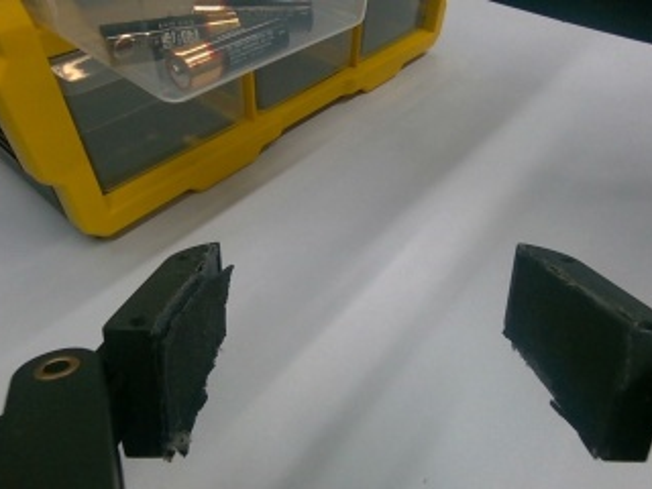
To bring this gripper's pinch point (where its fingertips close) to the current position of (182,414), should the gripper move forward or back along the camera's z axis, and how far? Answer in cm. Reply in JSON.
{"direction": "back", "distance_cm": 3.8}

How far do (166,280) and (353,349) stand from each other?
0.159 metres

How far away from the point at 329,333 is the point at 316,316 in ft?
0.039

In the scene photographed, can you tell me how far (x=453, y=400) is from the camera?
8.31 inches

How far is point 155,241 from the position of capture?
0.882ft

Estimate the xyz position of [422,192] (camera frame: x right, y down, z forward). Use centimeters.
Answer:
(6.9, -3.7, 31.4)

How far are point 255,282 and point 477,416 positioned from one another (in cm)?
13.4

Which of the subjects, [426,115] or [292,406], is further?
[426,115]

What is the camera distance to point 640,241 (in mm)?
293

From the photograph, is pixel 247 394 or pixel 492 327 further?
pixel 492 327

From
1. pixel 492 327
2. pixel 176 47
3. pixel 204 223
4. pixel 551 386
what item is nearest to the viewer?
pixel 551 386

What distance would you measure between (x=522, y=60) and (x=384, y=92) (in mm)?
181

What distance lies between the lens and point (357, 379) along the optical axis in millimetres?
216

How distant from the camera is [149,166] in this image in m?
0.268

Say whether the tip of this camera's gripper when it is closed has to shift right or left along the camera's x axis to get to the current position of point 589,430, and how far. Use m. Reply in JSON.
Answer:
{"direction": "right", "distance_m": 0.036}

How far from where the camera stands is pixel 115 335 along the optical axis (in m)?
0.066

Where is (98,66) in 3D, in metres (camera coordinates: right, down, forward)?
(-0.108, -0.084, 0.207)

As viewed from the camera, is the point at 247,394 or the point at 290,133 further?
the point at 290,133

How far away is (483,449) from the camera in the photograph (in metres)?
0.196

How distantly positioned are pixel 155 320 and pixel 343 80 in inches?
13.37

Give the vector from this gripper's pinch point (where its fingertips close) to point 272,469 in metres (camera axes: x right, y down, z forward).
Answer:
(-0.034, 0.089, 0.073)

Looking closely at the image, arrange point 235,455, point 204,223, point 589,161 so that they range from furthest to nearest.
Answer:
point 589,161, point 204,223, point 235,455

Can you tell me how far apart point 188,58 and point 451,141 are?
26.0cm

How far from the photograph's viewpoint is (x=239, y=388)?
209 millimetres

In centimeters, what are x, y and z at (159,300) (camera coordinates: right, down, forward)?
(-2.8, 0.9, 7.4)

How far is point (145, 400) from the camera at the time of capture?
68 millimetres

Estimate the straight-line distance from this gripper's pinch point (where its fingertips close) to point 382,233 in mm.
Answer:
174
